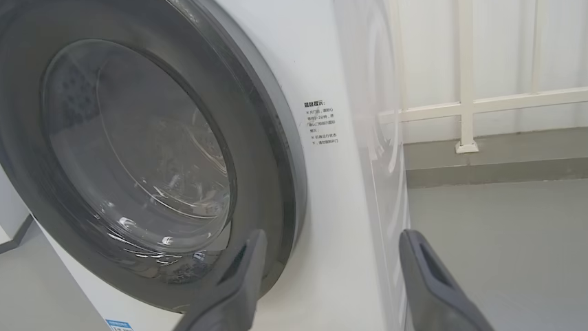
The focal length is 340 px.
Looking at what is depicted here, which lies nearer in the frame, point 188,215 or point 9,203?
point 188,215

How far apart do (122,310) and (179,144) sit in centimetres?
35.6

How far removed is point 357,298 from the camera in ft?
1.362

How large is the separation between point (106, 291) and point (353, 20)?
22.63 inches

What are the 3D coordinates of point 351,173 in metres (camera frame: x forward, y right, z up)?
(0.342, 0.059, -0.008)

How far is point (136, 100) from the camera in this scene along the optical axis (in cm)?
43.2

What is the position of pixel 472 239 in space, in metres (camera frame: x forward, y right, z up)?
(0.756, 0.418, -0.174)

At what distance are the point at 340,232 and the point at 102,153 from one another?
0.346 m

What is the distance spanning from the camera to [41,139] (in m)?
0.453

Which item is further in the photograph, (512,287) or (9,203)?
(9,203)

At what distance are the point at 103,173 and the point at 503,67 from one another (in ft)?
3.265

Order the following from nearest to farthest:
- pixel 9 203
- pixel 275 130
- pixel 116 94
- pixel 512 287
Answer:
pixel 275 130 → pixel 116 94 → pixel 512 287 → pixel 9 203

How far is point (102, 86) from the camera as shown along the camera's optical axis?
43.6cm

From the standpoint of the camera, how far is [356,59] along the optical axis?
0.335 m

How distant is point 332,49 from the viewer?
295 mm

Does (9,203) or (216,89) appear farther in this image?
(9,203)

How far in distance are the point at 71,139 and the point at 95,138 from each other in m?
0.027

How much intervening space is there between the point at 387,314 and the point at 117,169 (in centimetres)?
42.7

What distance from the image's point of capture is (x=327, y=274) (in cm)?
41.3

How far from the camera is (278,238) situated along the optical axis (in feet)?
1.184

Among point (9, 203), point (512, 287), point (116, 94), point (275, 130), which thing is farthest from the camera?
point (9, 203)

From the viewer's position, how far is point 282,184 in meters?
0.331

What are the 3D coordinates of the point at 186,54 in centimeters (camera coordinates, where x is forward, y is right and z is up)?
(31.2, -9.4, 9.8)
